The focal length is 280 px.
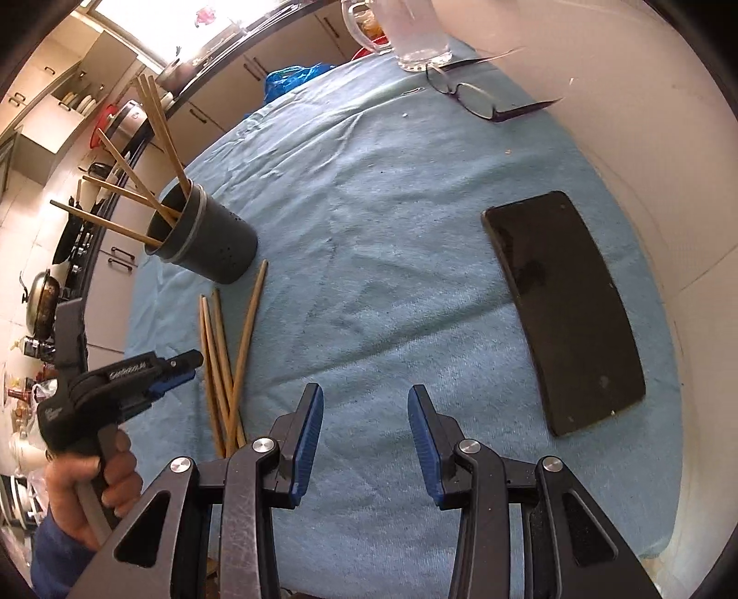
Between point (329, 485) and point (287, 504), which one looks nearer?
point (287, 504)

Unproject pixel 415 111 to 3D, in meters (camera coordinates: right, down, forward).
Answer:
(0.056, -0.225, 0.245)

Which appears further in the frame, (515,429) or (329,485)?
(329,485)

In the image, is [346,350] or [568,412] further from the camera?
[346,350]

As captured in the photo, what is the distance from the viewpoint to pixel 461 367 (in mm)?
171

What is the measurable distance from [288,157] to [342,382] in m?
0.283

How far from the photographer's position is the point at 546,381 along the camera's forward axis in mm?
140

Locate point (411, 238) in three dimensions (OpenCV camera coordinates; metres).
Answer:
(0.036, -0.061, 0.209)

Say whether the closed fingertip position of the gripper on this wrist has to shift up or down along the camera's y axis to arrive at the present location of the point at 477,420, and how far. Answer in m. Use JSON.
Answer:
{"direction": "down", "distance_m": 0.027}

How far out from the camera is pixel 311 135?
0.300 m

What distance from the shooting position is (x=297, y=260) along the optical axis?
0.822 feet

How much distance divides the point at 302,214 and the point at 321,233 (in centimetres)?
3.9

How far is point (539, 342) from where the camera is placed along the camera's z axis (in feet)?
0.485

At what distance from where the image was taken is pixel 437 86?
0.241 metres

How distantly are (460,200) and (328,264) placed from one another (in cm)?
12.0

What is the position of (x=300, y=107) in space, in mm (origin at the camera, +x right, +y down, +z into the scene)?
(-99, -328, 343)

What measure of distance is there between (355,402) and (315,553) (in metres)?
0.137

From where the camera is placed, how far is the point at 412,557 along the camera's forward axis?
0.144 metres

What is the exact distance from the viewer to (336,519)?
173mm

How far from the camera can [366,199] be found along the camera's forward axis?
237 mm

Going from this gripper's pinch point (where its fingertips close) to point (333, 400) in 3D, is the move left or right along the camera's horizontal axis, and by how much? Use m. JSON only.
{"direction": "left", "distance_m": 0.024}

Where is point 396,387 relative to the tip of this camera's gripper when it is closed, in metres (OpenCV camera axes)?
(0.021, 0.010, 0.056)

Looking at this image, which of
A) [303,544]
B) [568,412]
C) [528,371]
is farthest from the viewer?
[303,544]

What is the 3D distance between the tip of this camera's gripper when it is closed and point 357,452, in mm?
79

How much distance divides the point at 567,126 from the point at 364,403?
0.314 m

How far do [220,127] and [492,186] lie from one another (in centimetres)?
153.9

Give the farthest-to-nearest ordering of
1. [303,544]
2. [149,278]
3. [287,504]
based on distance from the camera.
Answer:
1. [149,278]
2. [303,544]
3. [287,504]
